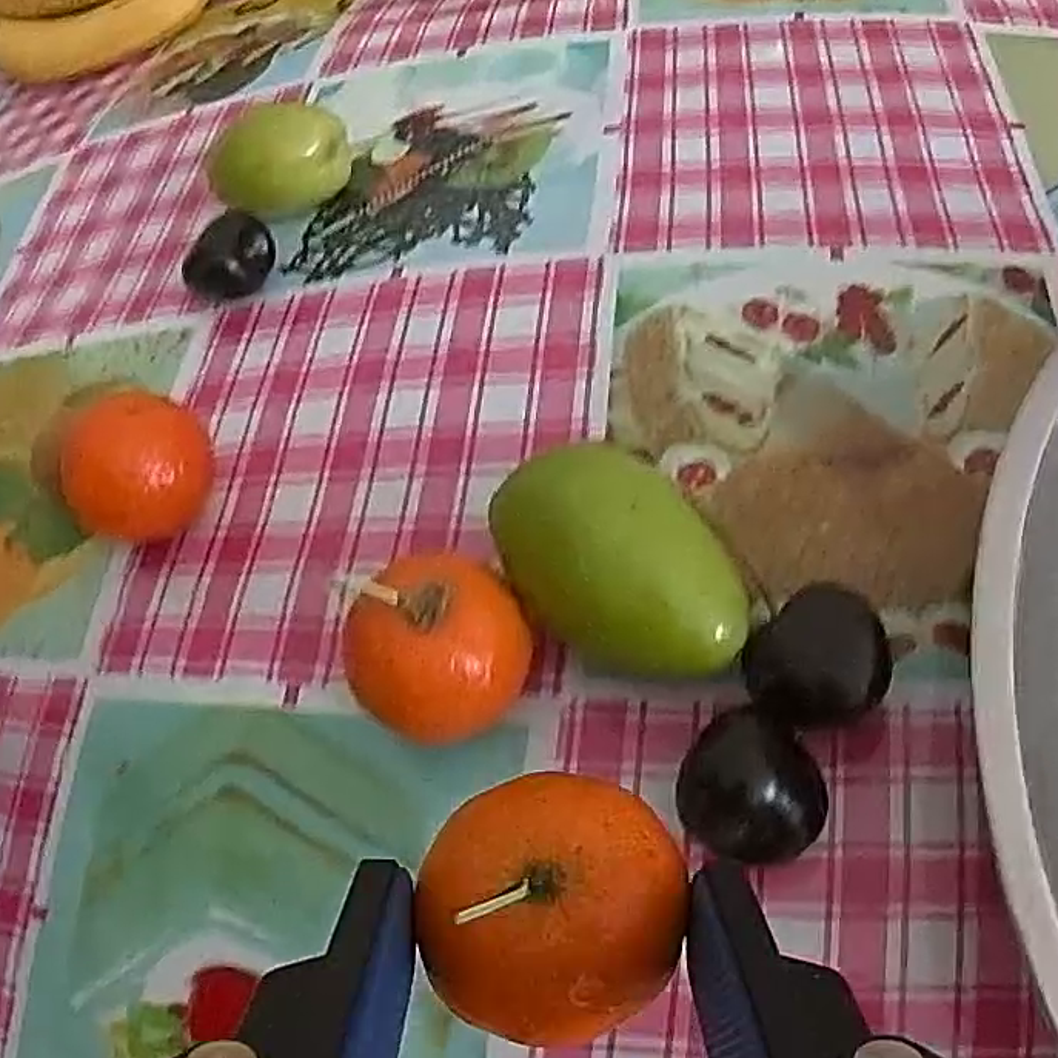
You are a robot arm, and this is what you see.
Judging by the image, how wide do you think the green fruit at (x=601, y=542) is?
0.035 m

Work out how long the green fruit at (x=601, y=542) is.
0.053 m

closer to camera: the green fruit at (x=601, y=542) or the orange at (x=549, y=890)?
The orange

